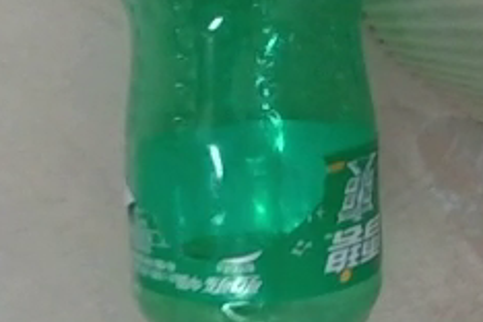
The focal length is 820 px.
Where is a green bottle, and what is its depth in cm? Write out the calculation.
Position in the image: (252, 135)
Opposite edges: (125, 171), (379, 164)
Apparent size = sqrt((379 - 125)**2 + (171 - 164)**2) = 254 px
Actual size ~ 5.9 cm
Depth = focal length * actual size / apparent size = 820 * 5.9 / 254 = 19.0 cm
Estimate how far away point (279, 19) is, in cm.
18.0
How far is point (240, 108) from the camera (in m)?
0.178
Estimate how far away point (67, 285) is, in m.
0.221
